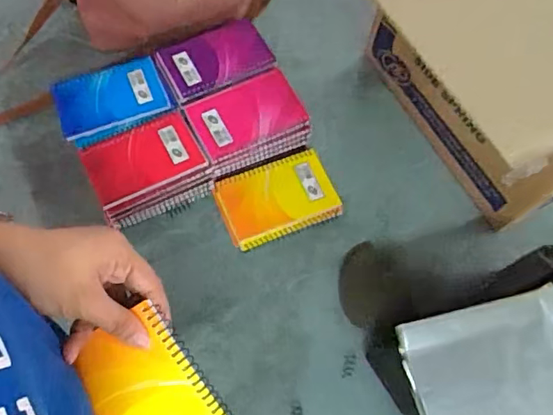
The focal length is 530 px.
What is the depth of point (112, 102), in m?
0.65
